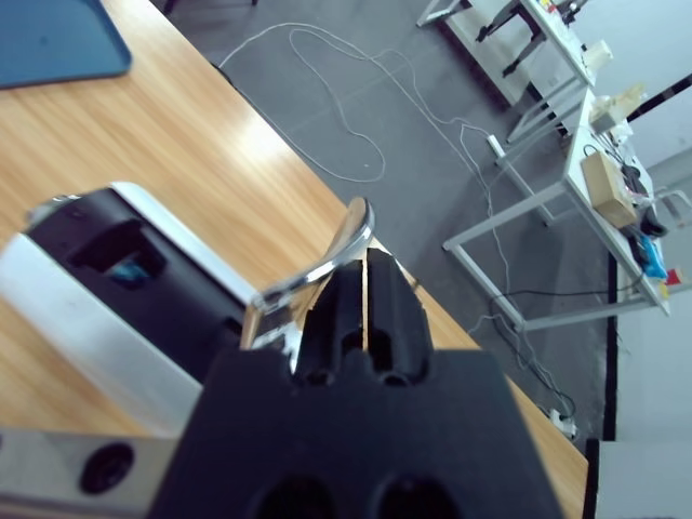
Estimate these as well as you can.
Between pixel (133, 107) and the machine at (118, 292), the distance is 391 mm.
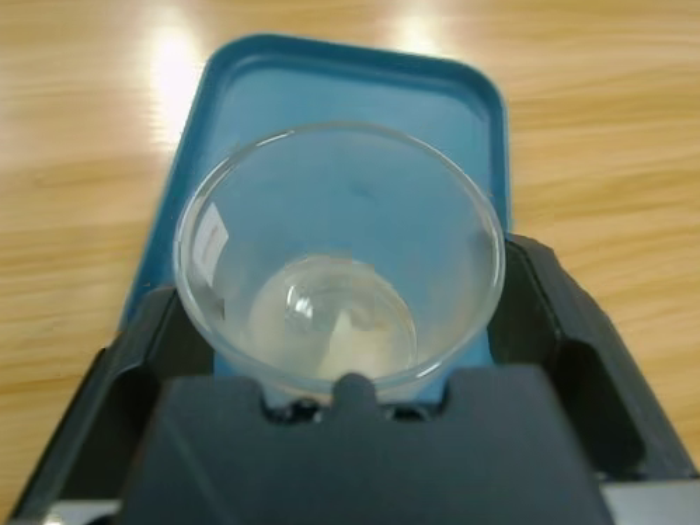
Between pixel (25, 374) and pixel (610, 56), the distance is 383 mm.
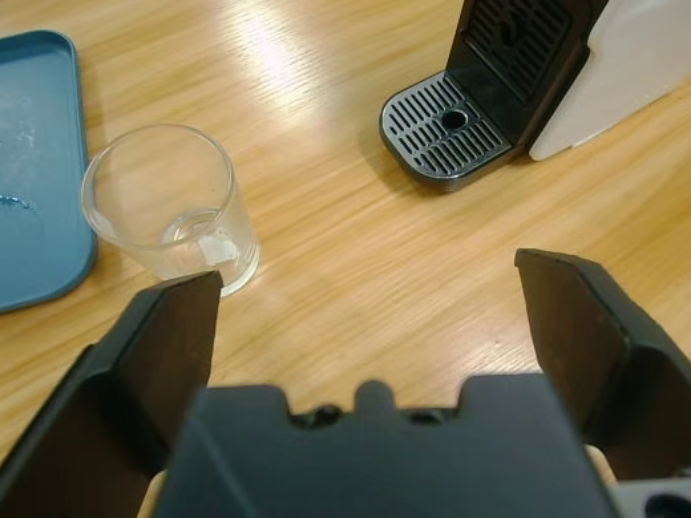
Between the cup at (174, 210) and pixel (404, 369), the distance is 187 mm.
